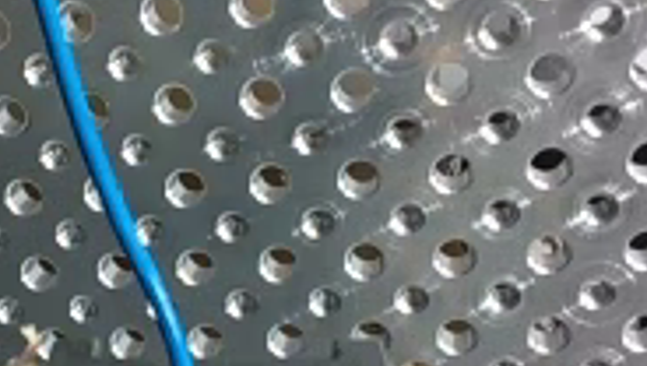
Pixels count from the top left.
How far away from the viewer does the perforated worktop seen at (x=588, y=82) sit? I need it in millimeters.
It's roughly 229 mm from the lens.
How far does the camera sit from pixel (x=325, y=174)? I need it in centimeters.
It's about 24.0 cm away.
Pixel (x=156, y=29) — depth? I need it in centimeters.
Roughly 23.2 cm from the viewpoint.
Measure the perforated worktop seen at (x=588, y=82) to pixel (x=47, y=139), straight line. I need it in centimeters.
roughly 11.9 cm
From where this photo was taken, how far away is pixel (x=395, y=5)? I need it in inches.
The depth is 8.9 in.
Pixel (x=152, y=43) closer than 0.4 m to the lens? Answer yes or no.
Yes
